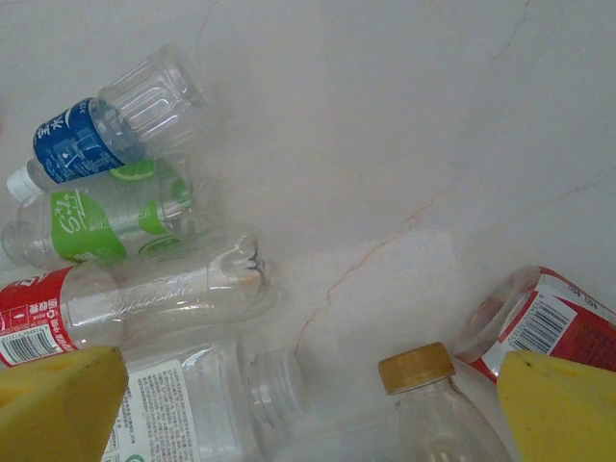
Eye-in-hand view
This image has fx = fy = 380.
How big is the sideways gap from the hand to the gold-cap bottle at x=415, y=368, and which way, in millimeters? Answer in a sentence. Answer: The TCP must translate sideways to align with the gold-cap bottle at x=415, y=368, by 56mm right.
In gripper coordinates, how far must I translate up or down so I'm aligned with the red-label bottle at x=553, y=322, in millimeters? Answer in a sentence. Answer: The TCP, moving up or down in the end effector's frame to center on the red-label bottle at x=553, y=322, needs to go 45mm down.
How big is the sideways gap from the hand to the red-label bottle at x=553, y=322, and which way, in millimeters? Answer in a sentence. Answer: The TCP must translate sideways to align with the red-label bottle at x=553, y=322, by 114mm right.
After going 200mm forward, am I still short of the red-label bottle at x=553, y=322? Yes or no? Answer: no
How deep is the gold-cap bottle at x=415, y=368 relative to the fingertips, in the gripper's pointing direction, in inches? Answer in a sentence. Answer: The gripper's remaining advance to be level with the gold-cap bottle at x=415, y=368 is 3.1in.
